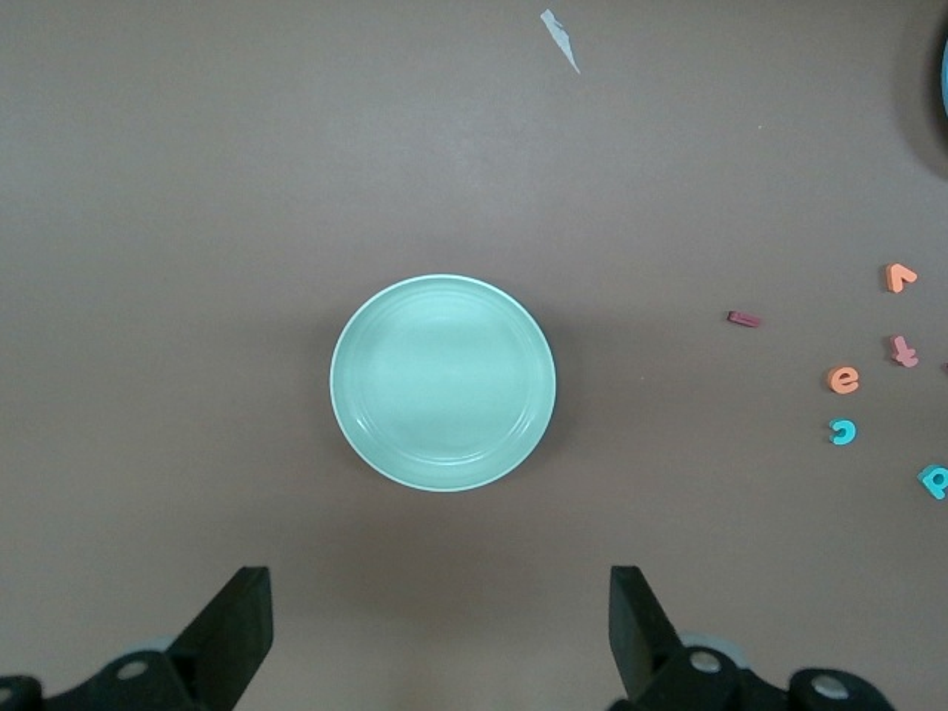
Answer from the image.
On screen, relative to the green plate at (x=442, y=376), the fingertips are lower.
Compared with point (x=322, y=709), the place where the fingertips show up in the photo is higher.
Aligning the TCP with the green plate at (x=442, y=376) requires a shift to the left.
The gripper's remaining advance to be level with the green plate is 14 inches.
